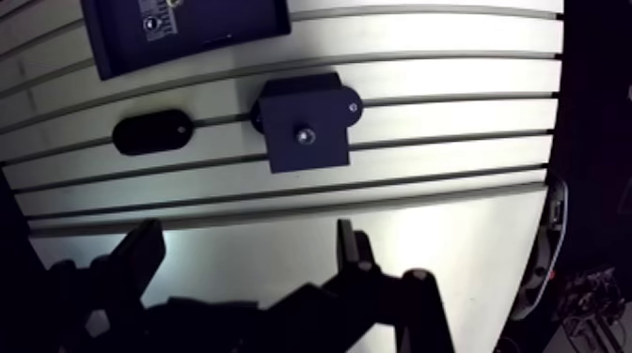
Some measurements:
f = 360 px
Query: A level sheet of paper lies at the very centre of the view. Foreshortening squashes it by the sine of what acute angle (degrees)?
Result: 64
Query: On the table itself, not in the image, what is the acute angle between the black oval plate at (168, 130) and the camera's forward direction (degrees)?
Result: 86
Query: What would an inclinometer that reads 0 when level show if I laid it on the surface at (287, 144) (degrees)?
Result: 3
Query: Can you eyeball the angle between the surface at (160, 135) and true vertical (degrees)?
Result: 72
